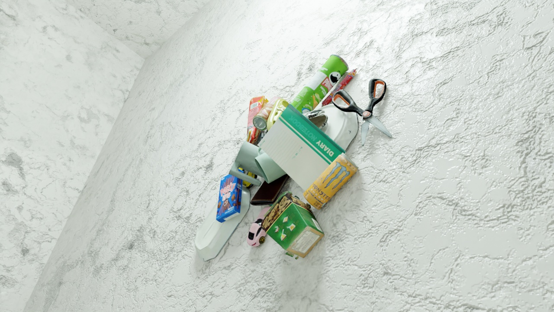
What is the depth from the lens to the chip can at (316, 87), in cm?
120.2
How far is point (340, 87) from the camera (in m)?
1.185
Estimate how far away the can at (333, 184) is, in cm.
97.9
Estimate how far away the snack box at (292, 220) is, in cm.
95.3
